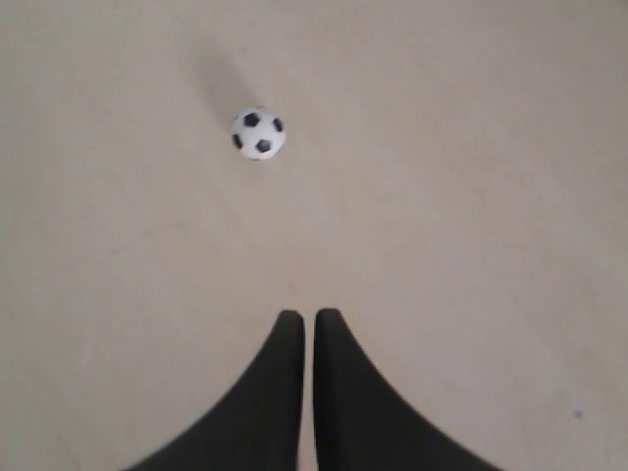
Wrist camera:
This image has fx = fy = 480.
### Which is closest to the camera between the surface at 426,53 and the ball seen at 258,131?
Of the two, the surface at 426,53 and the ball seen at 258,131, the one nearest the camera is the ball seen at 258,131.

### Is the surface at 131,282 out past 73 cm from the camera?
nope

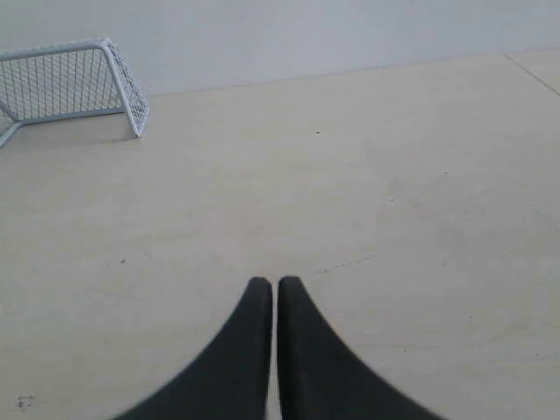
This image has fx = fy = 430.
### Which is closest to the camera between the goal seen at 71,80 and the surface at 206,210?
Of the two, the goal seen at 71,80 and the surface at 206,210, the one nearest the camera is the surface at 206,210.

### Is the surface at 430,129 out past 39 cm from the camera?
yep

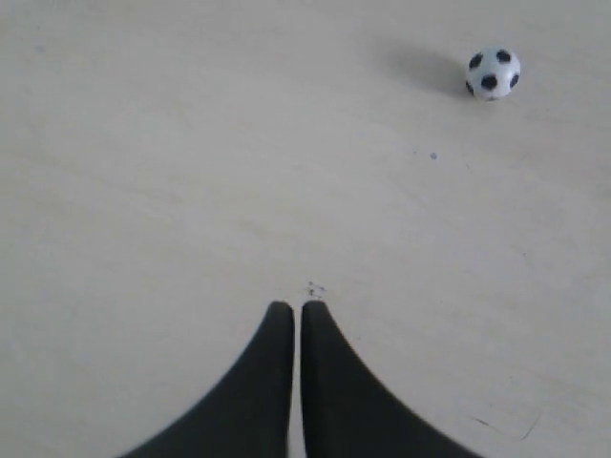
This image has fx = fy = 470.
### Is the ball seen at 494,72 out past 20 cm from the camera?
yep

